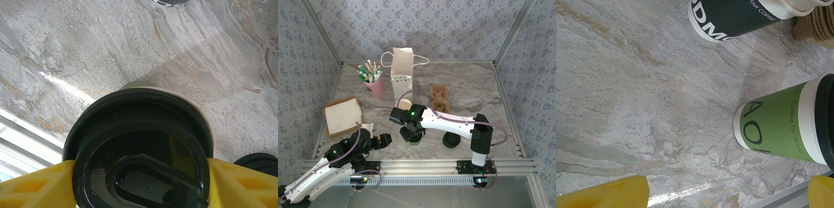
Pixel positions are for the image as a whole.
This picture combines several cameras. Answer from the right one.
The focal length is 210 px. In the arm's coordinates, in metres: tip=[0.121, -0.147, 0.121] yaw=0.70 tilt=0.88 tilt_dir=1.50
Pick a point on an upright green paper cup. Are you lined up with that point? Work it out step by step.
Upright green paper cup: at (780, 125)
Where the gripper would land, going straight down: (644, 163)
Error right in the image ~ 0.094 m
Error up in the image ~ 0.034 m
Image right, in the arm's axes = (cos(yaw), sin(yaw)) = (cos(0.70), sin(0.70)) = (0.765, 0.644)
Image up, in the arm's axes = (-sin(yaw), cos(yaw)) = (-0.644, 0.765)
Move = error right * image right + error up * image up = 0.094 * (0.765, 0.644) + 0.034 * (-0.644, 0.765) = (0.050, 0.087) m
Goal = tip + move = (0.121, -0.147) + (0.050, 0.087) = (0.171, -0.060) m
Distance to move = sqrt(0.050**2 + 0.087**2) = 0.100 m
Lined up (within 0.02 m)? 0.100 >= 0.02, so no
